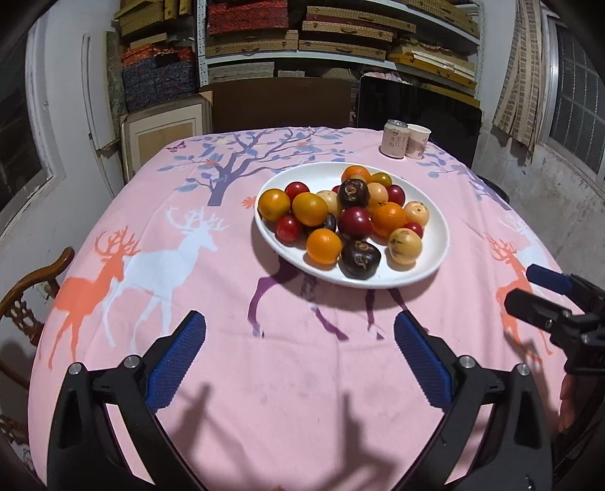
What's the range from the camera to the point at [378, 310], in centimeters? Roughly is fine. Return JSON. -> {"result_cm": 22}
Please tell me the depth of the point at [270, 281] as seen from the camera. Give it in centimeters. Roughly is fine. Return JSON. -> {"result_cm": 24}
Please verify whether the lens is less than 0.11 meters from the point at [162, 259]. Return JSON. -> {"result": false}
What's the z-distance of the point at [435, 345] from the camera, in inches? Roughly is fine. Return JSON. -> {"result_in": 3}
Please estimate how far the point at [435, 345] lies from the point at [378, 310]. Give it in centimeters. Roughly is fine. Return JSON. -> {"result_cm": 15}
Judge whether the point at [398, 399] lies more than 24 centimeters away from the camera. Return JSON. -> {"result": false}
